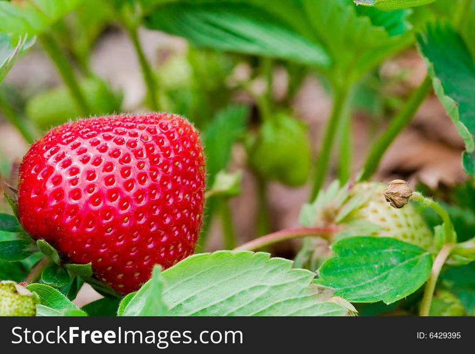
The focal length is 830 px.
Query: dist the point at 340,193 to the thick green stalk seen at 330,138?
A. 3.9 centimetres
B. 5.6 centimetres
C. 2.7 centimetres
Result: B
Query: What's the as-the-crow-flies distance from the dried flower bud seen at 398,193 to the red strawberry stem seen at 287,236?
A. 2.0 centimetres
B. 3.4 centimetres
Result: B
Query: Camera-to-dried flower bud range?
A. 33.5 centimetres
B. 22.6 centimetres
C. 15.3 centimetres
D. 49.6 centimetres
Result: C
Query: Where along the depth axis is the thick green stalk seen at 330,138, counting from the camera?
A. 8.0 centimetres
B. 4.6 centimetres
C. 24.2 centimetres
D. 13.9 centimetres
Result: C
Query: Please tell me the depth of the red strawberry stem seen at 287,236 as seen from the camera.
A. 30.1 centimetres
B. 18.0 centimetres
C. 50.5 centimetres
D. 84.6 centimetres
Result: B
